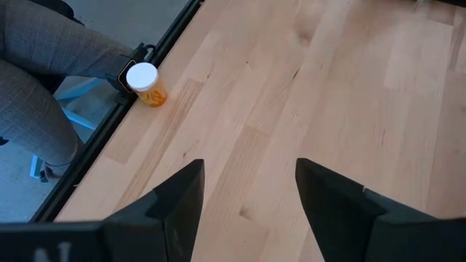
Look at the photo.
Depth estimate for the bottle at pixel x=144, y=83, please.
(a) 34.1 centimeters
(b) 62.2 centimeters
(a) 34.1 centimeters
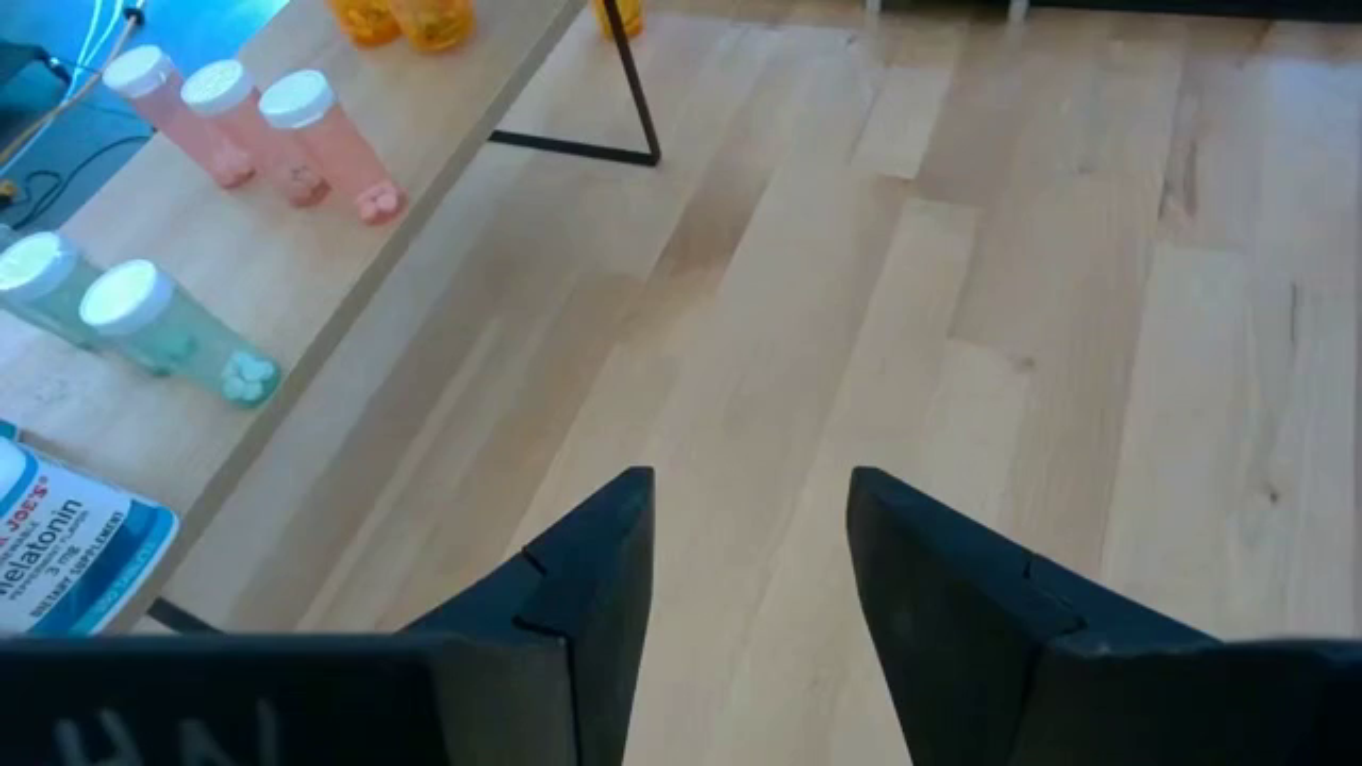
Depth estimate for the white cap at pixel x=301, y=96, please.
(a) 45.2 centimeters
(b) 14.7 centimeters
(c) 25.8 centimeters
(c) 25.8 centimeters
